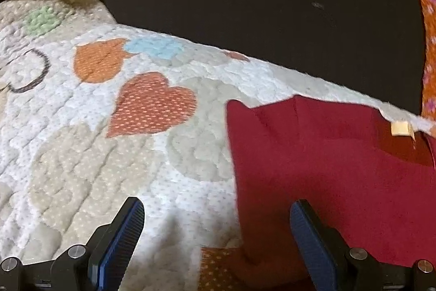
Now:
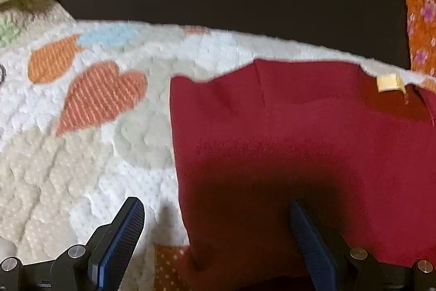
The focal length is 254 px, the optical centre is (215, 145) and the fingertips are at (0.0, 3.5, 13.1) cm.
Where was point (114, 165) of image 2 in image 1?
[166, 172]
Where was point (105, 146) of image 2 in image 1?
[158, 154]
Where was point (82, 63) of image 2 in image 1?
[131, 70]
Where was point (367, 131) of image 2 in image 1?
[381, 171]
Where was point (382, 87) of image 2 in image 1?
[395, 131]
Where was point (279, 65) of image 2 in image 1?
[313, 102]
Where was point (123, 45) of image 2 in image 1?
[171, 60]
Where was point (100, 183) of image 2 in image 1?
[153, 187]
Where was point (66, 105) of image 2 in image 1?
[117, 109]
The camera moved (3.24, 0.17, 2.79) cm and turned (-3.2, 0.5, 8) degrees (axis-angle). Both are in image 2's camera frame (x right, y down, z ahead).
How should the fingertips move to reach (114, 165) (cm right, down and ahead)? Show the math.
In image 1: (166, 172)
Lens distortion: too large to triangulate
Depth ≈ 16.4 cm
Right of the camera ≈ -6.9 cm
Down from the camera ≈ 1.4 cm
Offset = (right, down, depth) - fingertips = (-6.9, 1.4, 16.4) - (0.0, 3.5, 13.1) = (-6.9, -2.1, 3.3) cm
If I closed now, would that point be between the fingertips? no
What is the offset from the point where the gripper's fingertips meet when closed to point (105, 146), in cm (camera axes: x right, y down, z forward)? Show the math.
In image 1: (158, 154)
Lens distortion: too large to triangulate
Depth ≈ 17.2 cm
Right of the camera ≈ -7.9 cm
Down from the camera ≈ 0.1 cm
Offset = (right, down, depth) - fingertips = (-7.9, 0.1, 17.2) - (0.0, 3.5, 13.1) = (-7.9, -3.4, 4.1) cm
If I closed now, would that point be between the fingertips? no
